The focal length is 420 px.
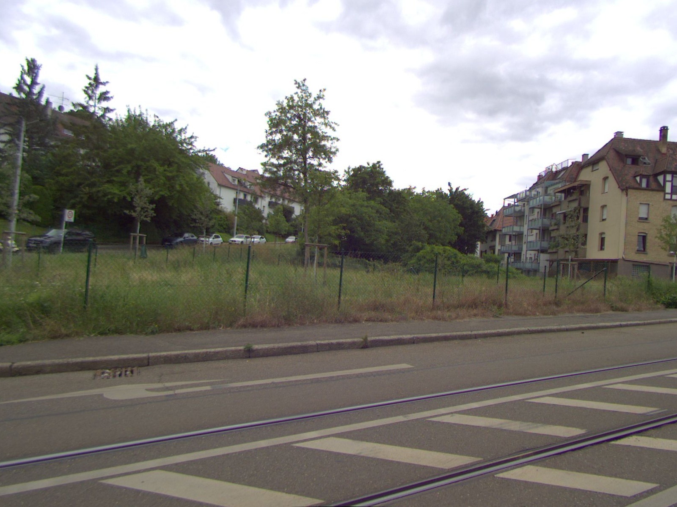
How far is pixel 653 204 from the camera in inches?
1688

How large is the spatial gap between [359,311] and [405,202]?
5403 centimetres

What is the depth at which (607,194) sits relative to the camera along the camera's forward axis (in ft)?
146

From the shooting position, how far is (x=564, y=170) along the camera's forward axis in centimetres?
5703

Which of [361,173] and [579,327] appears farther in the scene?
[361,173]

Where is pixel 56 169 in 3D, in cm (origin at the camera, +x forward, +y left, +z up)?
(3935, 2631, 757)

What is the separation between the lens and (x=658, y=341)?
25.4ft

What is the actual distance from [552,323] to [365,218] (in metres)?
44.7

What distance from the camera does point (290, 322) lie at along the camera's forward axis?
27.6 ft

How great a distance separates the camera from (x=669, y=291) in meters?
15.2

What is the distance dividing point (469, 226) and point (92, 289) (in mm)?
71017

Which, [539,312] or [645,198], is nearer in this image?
[539,312]

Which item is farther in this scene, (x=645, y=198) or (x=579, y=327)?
(x=645, y=198)

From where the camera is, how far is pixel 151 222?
43.1 meters

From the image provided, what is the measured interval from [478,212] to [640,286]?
60.5 meters

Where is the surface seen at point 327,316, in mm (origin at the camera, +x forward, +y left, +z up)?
(8981, 227, -1315)

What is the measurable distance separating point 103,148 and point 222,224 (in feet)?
90.6

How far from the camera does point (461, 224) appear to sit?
72.8m

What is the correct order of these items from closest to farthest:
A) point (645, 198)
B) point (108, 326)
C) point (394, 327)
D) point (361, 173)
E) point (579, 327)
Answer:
1. point (108, 326)
2. point (394, 327)
3. point (579, 327)
4. point (645, 198)
5. point (361, 173)

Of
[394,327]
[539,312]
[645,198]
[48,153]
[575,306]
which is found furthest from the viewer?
[645,198]

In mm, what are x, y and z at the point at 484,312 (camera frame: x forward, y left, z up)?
(10642, -3764, -1461)

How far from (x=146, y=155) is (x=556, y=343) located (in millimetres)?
38483

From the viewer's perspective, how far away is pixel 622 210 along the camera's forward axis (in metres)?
42.9
